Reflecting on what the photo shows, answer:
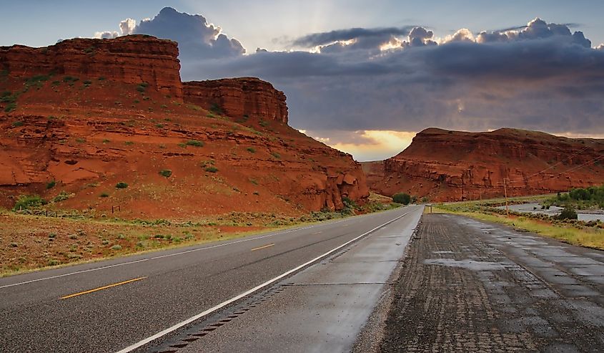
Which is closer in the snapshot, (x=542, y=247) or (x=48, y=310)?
(x=48, y=310)

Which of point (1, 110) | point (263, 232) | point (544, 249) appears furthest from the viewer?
point (1, 110)

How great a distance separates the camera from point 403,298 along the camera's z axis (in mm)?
9055

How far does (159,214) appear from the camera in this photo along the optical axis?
42.4 metres

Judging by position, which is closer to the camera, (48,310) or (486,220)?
(48,310)

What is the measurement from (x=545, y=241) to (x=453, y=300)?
54.1 feet

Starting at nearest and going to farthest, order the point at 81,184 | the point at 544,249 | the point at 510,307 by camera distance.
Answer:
the point at 510,307 < the point at 544,249 < the point at 81,184

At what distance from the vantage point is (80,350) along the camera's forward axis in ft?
20.0

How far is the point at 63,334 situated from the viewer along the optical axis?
6.86 m

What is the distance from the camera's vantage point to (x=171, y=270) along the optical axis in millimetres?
13656

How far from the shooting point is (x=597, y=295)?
898 centimetres

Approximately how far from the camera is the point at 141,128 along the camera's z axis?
5675cm

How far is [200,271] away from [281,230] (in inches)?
944

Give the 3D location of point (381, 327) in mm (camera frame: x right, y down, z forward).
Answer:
(1102, 2095, 6938)

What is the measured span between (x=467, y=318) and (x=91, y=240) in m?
22.0

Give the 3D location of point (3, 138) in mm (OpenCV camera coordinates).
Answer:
(-30628, -3893, 51312)

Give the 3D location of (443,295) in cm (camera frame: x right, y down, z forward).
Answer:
(263, 221, 930)

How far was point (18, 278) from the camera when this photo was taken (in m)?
13.4

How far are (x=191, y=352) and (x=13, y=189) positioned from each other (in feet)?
155

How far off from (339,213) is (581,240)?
1994 inches

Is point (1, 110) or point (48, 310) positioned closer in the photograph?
point (48, 310)

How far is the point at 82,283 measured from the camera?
1156cm

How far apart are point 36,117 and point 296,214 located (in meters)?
30.8
